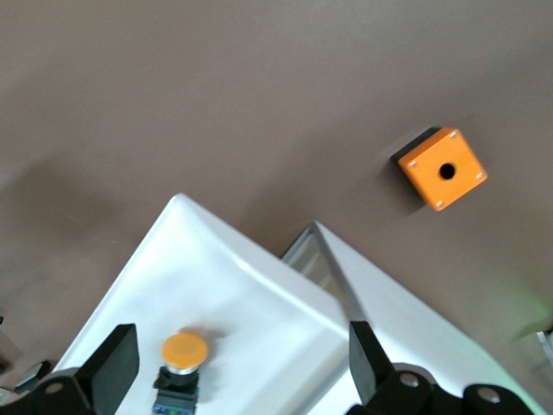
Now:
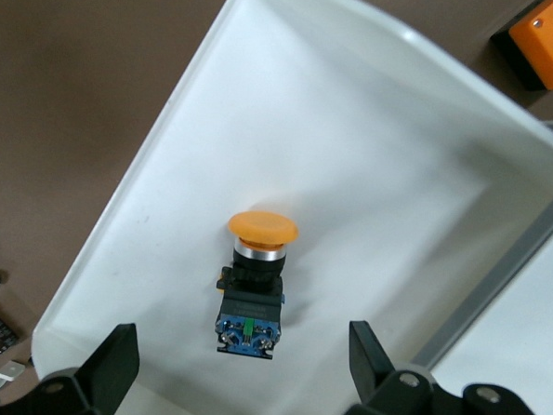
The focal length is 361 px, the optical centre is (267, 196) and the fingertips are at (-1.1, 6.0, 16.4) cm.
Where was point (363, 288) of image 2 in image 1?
[254, 381]
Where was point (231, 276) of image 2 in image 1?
[162, 381]
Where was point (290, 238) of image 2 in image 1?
[200, 359]
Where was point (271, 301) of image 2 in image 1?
[188, 397]
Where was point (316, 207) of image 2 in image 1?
[223, 330]
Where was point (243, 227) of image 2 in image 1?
[170, 354]
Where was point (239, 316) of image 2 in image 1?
[167, 405]
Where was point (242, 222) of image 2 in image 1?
[169, 350]
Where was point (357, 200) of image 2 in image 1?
[249, 327]
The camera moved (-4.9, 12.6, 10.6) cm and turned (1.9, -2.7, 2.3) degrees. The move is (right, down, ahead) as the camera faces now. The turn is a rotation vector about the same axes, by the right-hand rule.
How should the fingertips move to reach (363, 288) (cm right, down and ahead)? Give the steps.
Same point in image 1: (254, 381)
Lens distortion: small
With the camera's turn undone = (254, 381) rotated by (-1.9, 2.7, -2.3) degrees = (279, 396)
Shift in y = 396 − 288 = 108 px
Pixels from centre = 396 − 196 = 200 px
Depth = (focal length × move down − pixels from centre × move ahead) ÷ shift = (361 × 12.6 − 200 × 10.6) ÷ 108 = (4548.6 − 2120) ÷ 108 = 2428.6 ÷ 108 = 22.5 cm
Right of the camera = (x − centre x) × depth ÷ focal length = (363 − 267) × 22.5 ÷ 361 = 6.0 cm
Down from the camera = (y − centre y) × depth ÷ focal length = (288 − 196) × 22.5 ÷ 361 = 5.7 cm
Offset = (right, down, depth) − fingertips = (6.0, 5.7, 22.5) − (-1.1, 6.0, 16.4) = (7.1, -0.3, 6.1) cm
Between the fingers? no
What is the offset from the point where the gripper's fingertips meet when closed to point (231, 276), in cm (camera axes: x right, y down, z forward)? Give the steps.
Same point in image 1: (162, 381)
Lens distortion: small
With the camera's turn undone = (162, 381) rotated by (-1.9, 2.7, -2.3) degrees = (186, 398)
Shift in y = 398 − 276 = 122 px
Pixels from centre = 398 − 196 = 202 px
Depth = (focal length × move down − pixels from centre × move ahead) ÷ shift = (361 × 12.6 − 202 × 10.6) ÷ 122 = (4548.6 − 2141.2) ÷ 122 = 2407.4 ÷ 122 = 19.7 cm
Right of the camera = (x − centre x) × depth ÷ focal length = (231 − 267) × 19.7 ÷ 361 = -2.0 cm
Down from the camera = (y − centre y) × depth ÷ focal length = (276 − 196) × 19.7 ÷ 361 = 4.4 cm
Offset = (right, down, depth) − fingertips = (-2.0, 4.4, 19.7) − (-1.1, 6.0, 16.4) = (-0.9, -1.6, 3.3) cm
Between the fingers? no
